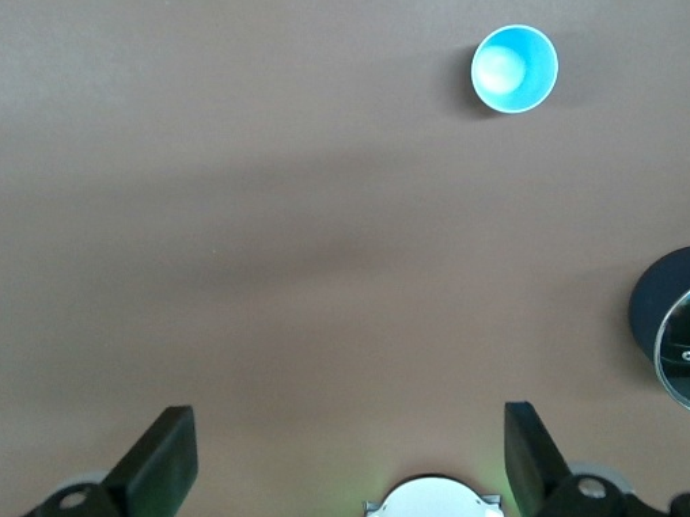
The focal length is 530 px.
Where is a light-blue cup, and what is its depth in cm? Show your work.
Pixel: (514, 67)
Edges: (514, 25), (514, 113)
Size in the image = 113 - 25 = 88 px
True size ≈ 8.4 cm
Depth = focal length * true size / size in the image = 530 * 8.4 / 88 = 50.6 cm
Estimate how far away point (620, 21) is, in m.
0.53
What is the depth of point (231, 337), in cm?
65.1
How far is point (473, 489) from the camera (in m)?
0.70
